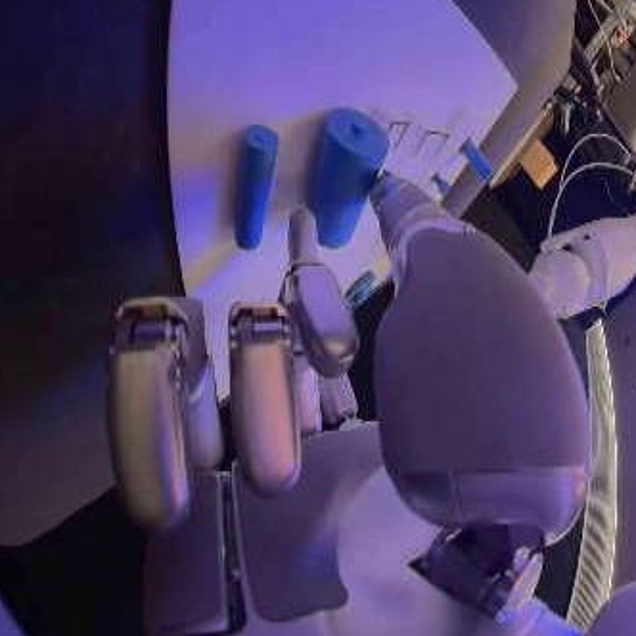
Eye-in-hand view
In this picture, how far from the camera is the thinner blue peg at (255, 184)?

about 4 in

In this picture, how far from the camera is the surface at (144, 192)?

about 3 in

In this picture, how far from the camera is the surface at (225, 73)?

about 3 in

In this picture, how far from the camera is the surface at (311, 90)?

about 4 in

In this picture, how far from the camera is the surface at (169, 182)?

about 4 in

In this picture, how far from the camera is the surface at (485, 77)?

about 6 in

